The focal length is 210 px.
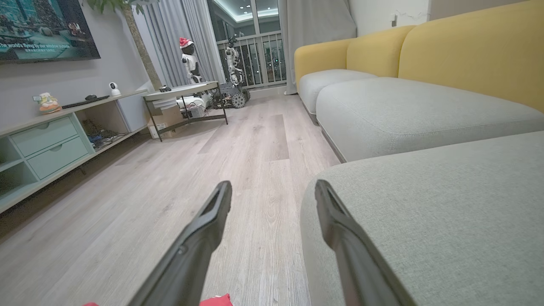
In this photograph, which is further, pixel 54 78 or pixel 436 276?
pixel 54 78

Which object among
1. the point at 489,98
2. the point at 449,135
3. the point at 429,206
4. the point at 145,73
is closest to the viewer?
the point at 429,206

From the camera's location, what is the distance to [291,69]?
3437 mm

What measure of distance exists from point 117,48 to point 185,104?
3.160 feet

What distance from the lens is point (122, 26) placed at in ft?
8.306

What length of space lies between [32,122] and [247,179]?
1.359 meters

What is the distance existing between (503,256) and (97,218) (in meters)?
1.494

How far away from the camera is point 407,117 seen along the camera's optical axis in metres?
0.696

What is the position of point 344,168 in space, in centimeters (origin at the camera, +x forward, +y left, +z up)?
(48.4, -16.7, -3.4)

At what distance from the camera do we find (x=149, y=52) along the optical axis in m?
2.970

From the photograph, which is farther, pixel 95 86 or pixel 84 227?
pixel 95 86

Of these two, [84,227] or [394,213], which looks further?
[84,227]

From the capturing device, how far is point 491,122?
0.606 meters

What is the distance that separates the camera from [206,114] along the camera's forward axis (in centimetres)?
308.1

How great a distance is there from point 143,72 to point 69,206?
2.123 m

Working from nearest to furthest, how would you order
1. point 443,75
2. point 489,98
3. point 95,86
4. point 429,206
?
point 429,206 → point 489,98 → point 443,75 → point 95,86

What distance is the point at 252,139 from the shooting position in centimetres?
181.7

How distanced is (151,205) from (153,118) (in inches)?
52.31

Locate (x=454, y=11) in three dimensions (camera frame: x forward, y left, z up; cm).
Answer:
(130.9, -117.8, 91.8)

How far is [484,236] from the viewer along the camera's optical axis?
25.1 cm

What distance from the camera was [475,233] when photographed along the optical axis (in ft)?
0.840

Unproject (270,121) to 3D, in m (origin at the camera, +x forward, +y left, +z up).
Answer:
(2.236, 0.010, 0.337)

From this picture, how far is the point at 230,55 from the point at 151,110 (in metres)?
1.515
